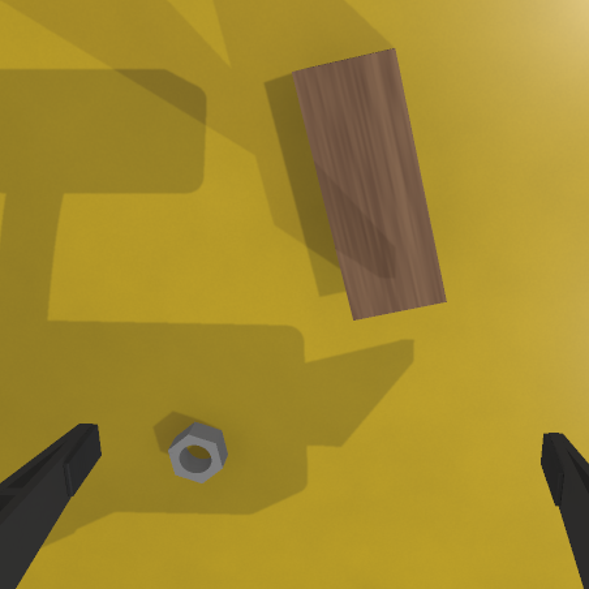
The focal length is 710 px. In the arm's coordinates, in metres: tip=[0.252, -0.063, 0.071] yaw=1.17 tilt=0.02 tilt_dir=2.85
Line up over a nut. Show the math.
Nut: pixel (194, 464)
Spot straight below the gripper: (345, 310)
Gap right in the picture: about -0.050 m
Gap up in the picture: about -0.054 m
Picture right, in the arm's axes = (cos(yaw), sin(yaw)) = (cos(1.17), sin(1.17)) = (0.390, 0.921)
Picture up, in the arm's axes = (-sin(yaw), cos(yaw)) = (-0.921, 0.390)
Move = gap right * picture right + gap up * picture up = -0.050 * (0.390, 0.921) + (-0.054) * (-0.921, 0.390) = (0.030, -0.067) m
Target = tip + move = (0.252, -0.063) + (0.030, -0.067) = (0.282, -0.130) m
Distance to move = sqrt(0.030^2 + (-0.067)^2) = 0.073 m
Lined up to begin with (within 0.02 m)? 0.073 >= 0.02, so no
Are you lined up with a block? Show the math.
Block: pixel (370, 183)
Spot straight below the gripper: (345, 310)
Gap right in the picture: about 0.009 m
Gap up in the picture: about 0.047 m
Picture right, in the arm's axes = (cos(yaw), sin(yaw)) = (cos(1.17), sin(1.17)) = (0.390, 0.921)
Picture up, in the arm's axes = (-sin(yaw), cos(yaw)) = (-0.921, 0.390)
Move = gap right * picture right + gap up * picture up = 0.009 * (0.390, 0.921) + 0.047 * (-0.921, 0.390) = (-0.040, 0.027) m
Target = tip + move = (0.252, -0.063) + (-0.040, 0.027) = (0.212, -0.036) m
Distance to move = sqrt((-0.040)^2 + 0.027^2) = 0.048 m
Lined up (within 0.02 m)? 0.048 >= 0.02, so no
